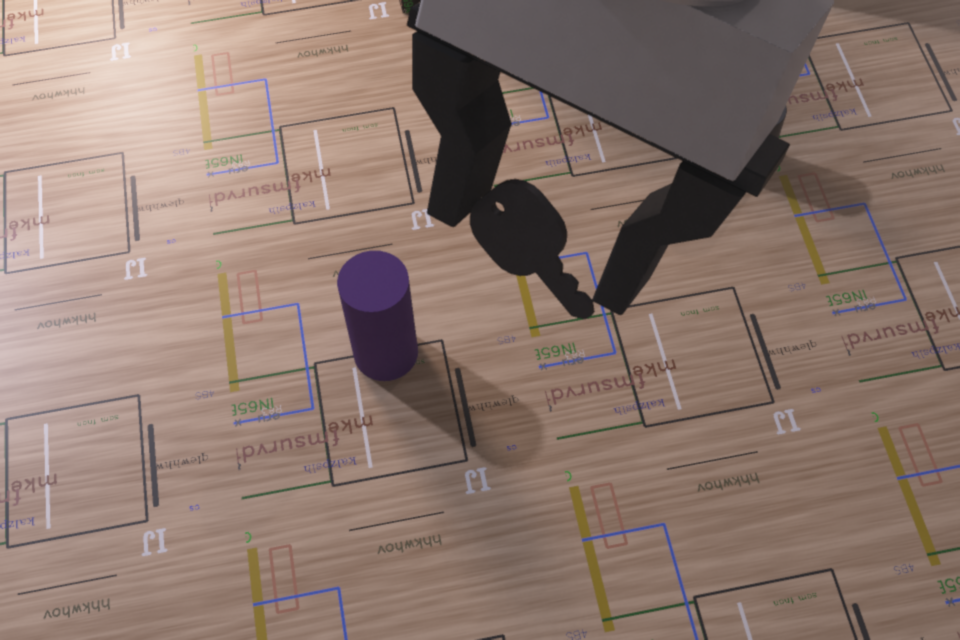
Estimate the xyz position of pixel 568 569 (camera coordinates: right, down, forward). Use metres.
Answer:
(0.046, 0.129, 0.636)

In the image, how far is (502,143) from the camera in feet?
1.125

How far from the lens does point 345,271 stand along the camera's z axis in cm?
63.5

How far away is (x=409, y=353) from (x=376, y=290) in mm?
62

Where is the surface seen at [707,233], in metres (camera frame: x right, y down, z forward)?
(0.056, -0.021, 0.303)

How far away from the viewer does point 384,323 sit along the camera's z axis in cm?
63.5

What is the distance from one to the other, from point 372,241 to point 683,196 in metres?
0.453

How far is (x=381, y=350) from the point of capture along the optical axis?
0.660 meters

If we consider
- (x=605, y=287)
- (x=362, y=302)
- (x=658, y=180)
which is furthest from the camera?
(x=658, y=180)

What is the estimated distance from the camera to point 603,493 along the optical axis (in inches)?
25.83

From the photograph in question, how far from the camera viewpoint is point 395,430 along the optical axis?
67.6 cm

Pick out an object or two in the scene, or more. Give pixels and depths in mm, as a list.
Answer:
- key (528,240): 343 mm

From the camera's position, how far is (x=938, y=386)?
68.4 centimetres

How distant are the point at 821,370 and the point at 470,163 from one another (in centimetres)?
41.7

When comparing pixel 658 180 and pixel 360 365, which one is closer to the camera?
pixel 360 365

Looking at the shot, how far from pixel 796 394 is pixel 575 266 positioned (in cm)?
14.7

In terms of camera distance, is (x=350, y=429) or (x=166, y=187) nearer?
(x=350, y=429)

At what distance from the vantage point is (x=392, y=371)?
683 millimetres
